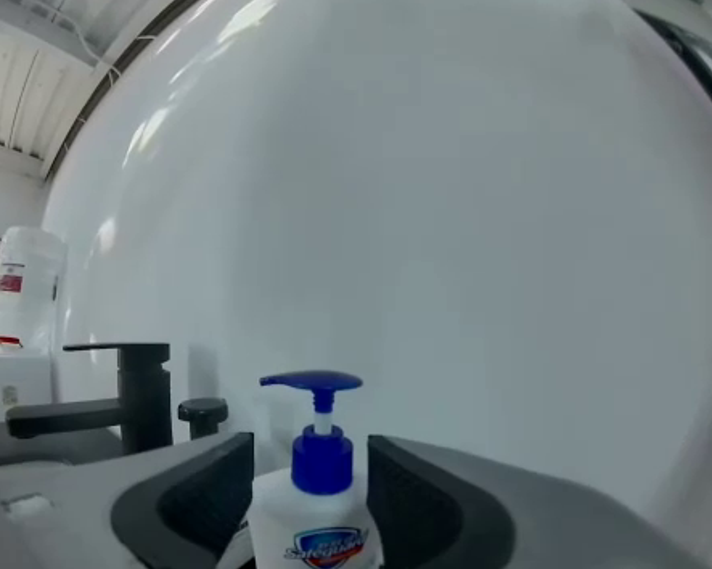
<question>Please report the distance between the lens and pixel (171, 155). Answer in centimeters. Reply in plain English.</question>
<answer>Roughly 32.7 cm.</answer>
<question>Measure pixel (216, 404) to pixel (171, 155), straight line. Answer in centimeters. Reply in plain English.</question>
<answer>The distance is about 42.8 cm.</answer>
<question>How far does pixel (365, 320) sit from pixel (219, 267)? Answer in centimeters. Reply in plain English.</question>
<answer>Somewhere around 17.0 cm.</answer>
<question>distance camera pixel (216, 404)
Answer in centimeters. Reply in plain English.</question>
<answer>Pixel (216, 404) sits about 14.2 cm away.</answer>
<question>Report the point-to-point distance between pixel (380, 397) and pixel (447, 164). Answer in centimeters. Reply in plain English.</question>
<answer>Around 19.1 cm, point to point.</answer>
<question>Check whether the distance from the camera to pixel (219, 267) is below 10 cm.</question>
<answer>no</answer>
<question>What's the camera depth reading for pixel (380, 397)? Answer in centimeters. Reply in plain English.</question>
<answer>That's 16.8 cm.</answer>
